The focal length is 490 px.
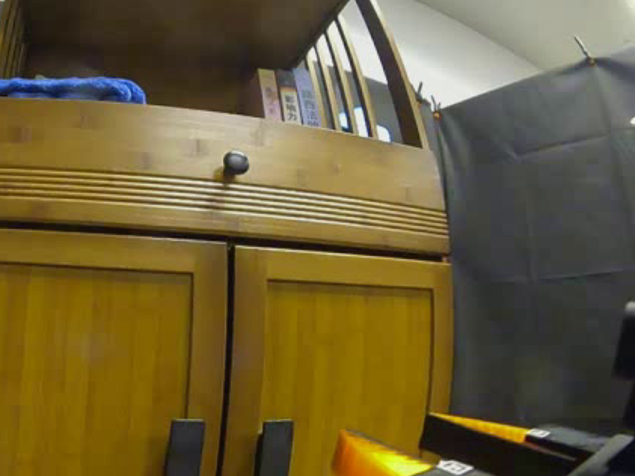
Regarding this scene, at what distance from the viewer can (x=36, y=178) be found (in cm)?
40.2

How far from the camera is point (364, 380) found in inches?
21.01

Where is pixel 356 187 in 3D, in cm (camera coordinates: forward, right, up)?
(58.3, 5.0, 6.7)

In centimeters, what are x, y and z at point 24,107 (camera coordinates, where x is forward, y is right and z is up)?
(41.7, -28.6, 16.4)

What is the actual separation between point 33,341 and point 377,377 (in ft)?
1.243

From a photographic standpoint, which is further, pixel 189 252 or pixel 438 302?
pixel 438 302

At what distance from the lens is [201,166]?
492 mm

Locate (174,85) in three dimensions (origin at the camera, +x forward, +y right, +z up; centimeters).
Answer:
(93.9, -27.1, 36.6)

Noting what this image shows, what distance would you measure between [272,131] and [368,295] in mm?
233

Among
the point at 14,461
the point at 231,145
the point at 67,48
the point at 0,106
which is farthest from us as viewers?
the point at 67,48

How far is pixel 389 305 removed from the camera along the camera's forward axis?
565mm

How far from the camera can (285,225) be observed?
1.707 ft

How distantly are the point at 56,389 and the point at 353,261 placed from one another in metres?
0.349

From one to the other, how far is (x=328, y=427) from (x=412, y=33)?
1.901 m

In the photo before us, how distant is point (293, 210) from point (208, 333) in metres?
0.178

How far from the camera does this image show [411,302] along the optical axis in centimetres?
58.1

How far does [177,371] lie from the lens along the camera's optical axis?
0.427 m

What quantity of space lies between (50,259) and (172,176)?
0.519ft

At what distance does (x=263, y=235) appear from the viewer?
50.3 cm

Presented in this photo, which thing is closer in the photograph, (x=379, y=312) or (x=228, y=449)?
(x=228, y=449)

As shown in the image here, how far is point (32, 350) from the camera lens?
36.1 cm

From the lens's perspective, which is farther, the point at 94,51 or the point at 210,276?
the point at 94,51

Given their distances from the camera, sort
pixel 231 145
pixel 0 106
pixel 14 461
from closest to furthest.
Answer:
pixel 14 461 → pixel 0 106 → pixel 231 145
